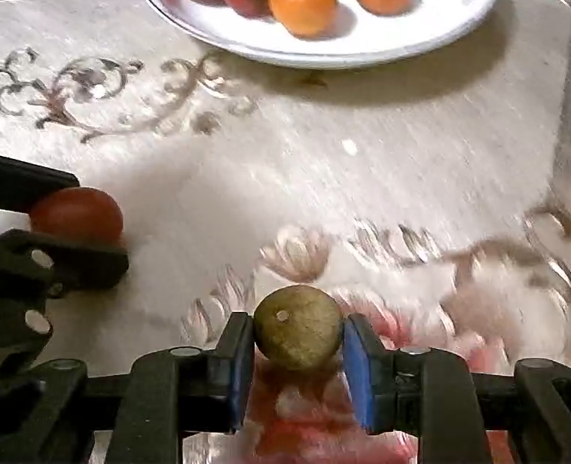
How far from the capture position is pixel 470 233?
20.1 cm

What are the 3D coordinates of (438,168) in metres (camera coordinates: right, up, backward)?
(0.061, 0.025, -0.217)

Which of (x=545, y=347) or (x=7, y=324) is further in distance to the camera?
(x=545, y=347)

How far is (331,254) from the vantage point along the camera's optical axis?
19.9 centimetres

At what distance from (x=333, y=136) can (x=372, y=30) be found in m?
0.07

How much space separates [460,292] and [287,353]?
8.0cm

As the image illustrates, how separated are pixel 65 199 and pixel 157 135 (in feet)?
0.21

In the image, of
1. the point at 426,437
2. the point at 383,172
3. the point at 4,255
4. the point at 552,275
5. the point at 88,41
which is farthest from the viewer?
the point at 88,41

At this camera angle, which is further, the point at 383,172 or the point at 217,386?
the point at 383,172

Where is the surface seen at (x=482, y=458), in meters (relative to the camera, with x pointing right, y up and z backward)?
(0.025, -0.029, -0.064)

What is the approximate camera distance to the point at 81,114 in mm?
235

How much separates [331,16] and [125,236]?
13.0cm

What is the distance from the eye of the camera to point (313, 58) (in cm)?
20.2

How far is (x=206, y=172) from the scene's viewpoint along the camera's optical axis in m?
0.22

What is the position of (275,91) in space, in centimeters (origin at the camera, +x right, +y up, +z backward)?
(-0.5, 6.1, -24.0)

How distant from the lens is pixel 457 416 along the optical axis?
0.247ft

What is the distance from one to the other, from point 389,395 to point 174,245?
4.89 inches

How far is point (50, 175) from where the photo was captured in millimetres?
179

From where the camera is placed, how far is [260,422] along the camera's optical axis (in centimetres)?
16.8

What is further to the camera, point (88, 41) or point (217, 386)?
point (88, 41)

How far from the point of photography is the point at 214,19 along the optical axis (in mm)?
253

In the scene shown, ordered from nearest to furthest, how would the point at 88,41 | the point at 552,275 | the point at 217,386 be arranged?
the point at 217,386
the point at 552,275
the point at 88,41

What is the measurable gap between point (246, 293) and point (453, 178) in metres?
0.09
